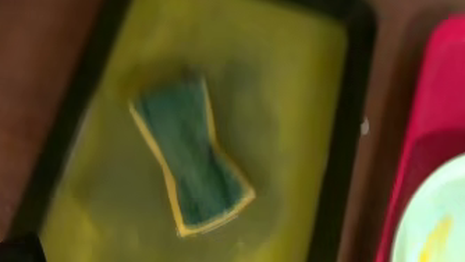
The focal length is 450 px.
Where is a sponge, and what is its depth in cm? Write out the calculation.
Location: (209, 188)
Edges: (166, 84), (220, 225)
Apparent size = √((220 - 166)² + (225 - 84)²) = 151 px
True size ≈ 10.0 cm
Depth = focal length · true size / apparent size = 450 · 10.0 / 151 = 29.8 cm
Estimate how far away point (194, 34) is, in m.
0.342
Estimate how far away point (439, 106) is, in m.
0.363
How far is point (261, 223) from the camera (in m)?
0.310
